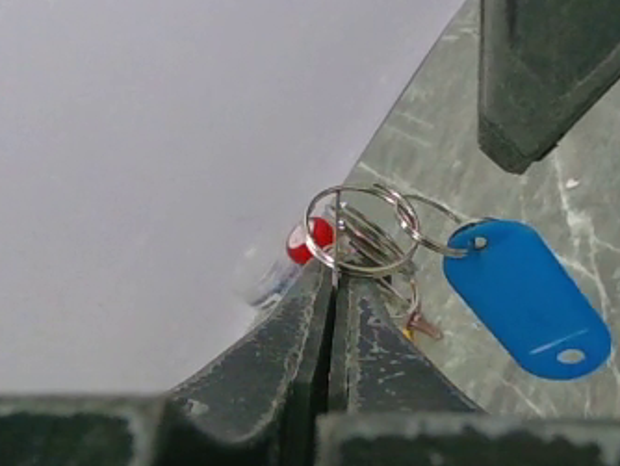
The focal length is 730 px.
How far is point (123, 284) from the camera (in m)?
0.587
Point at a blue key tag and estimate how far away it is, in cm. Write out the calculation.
Position in the image: (511, 277)
Edges: (488, 329), (565, 271)
Span in the image = sqrt((565 - 488)**2 + (329 - 271)**2) = 96 px
Real span ~ 2.0 cm
Distance = focal length * real span / span in the image = 730 * 2.0 / 96 = 15.2 cm
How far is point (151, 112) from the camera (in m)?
0.590
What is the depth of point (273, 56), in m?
0.653
